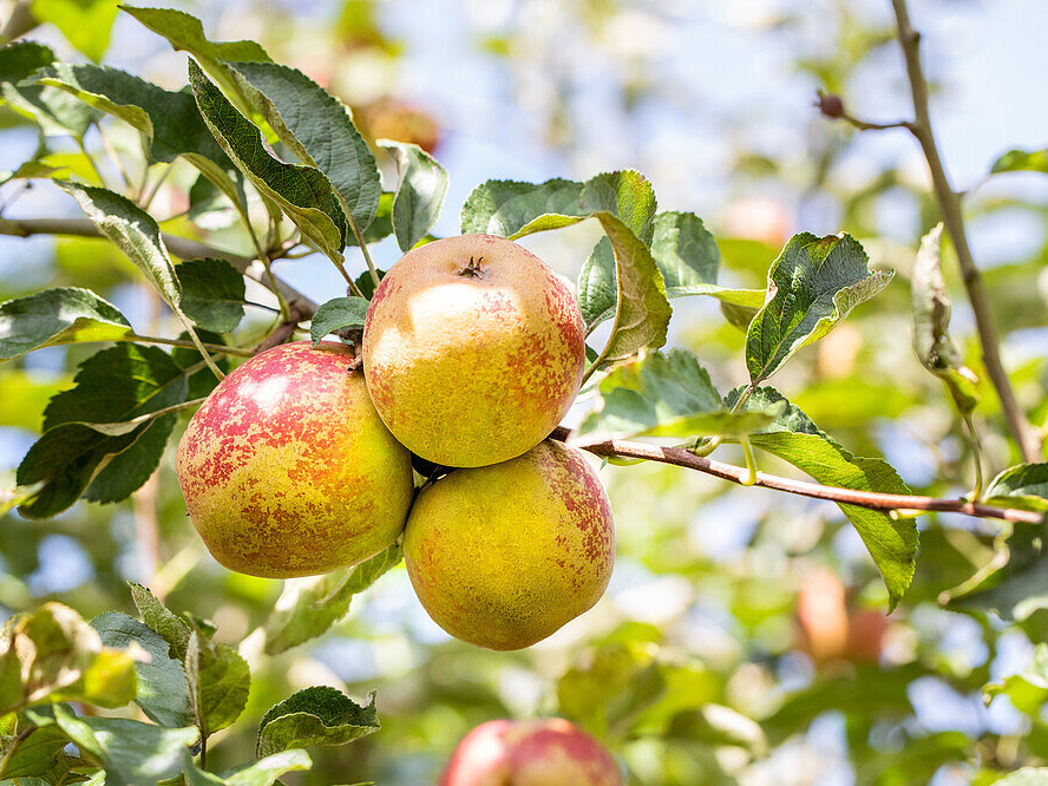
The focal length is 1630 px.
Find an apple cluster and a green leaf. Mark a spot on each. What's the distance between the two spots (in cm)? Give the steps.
Apple cluster: at (436, 407), depth ~ 45.7 cm
Green leaf: at (5, 344), depth ~ 49.8 cm
Difference across the image ~ 13.2 cm
Depth difference = 49.8 - 45.7 = 4.1 cm
Total distance = sqrt(difference across the image**2 + depth difference**2) = sqrt(13.2**2 + 4.1**2) = 13.8 cm
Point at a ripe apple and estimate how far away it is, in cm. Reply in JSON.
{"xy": [294, 465], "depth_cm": 46.7}
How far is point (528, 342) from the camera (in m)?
0.457
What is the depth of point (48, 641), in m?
0.422
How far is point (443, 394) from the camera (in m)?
0.455
